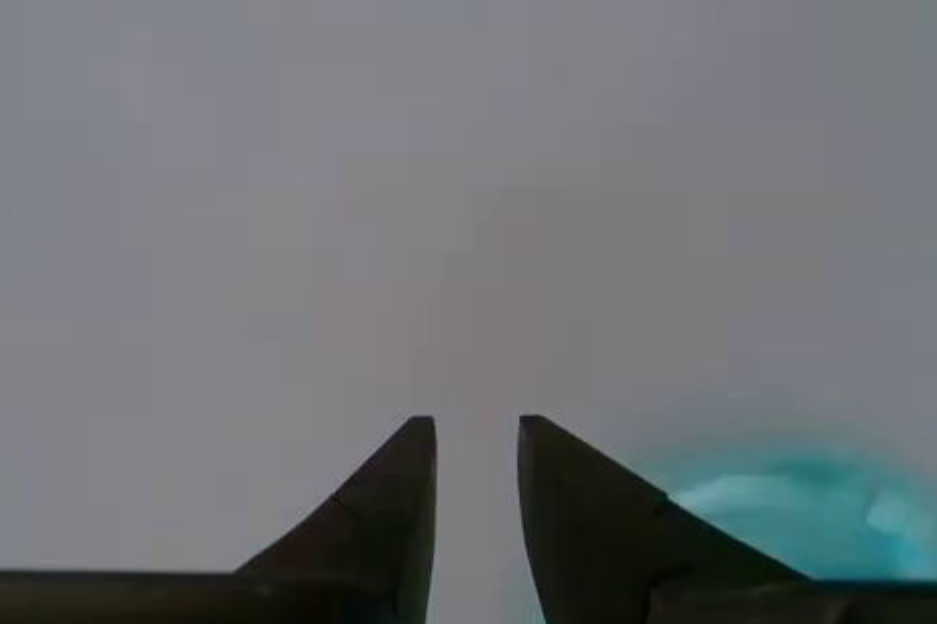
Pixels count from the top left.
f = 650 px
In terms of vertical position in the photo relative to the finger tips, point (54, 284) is further up.
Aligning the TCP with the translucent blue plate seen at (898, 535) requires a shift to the right.
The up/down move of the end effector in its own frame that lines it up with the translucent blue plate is 8.1 cm down.
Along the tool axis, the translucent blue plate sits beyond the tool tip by 8.0 cm.
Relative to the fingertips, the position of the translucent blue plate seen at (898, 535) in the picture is lower.
